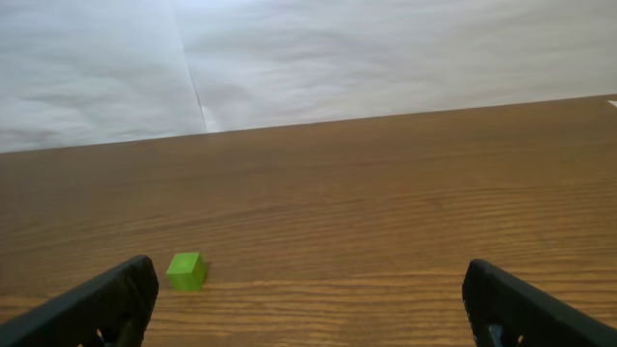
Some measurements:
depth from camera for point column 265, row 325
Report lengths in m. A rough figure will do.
0.28 metres
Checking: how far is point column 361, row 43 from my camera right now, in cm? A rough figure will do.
56 centimetres
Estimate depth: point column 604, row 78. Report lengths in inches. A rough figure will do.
23 inches
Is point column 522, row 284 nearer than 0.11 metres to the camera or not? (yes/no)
yes
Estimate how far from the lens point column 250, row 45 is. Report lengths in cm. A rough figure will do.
57 centimetres
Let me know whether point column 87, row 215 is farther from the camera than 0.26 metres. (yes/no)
yes
